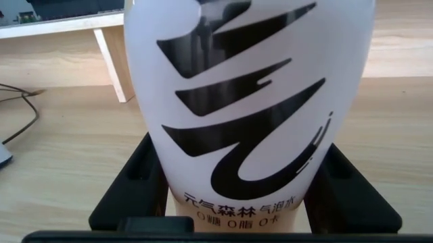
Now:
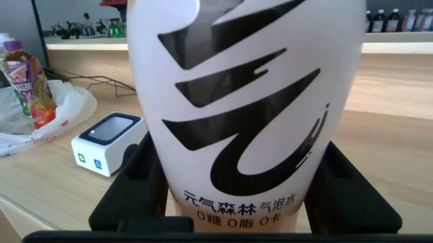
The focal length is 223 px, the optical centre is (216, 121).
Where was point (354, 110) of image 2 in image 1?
hidden
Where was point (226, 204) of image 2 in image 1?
moved
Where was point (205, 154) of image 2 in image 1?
moved
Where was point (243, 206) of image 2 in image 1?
moved
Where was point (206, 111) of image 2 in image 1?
moved
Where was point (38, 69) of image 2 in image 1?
out of view
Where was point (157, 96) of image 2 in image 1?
moved
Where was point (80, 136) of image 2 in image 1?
out of view
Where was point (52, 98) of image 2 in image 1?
out of view
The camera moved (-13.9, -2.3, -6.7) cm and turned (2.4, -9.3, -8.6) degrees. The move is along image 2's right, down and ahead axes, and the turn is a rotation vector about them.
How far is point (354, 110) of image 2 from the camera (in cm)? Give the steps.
Same point in image 1: hidden, so can't triangulate
Depth by eye ≈ 52.4 cm
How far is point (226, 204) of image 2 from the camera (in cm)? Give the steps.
Same point in image 1: it moved, so can't triangulate
Depth by eye ≈ 7.6 cm
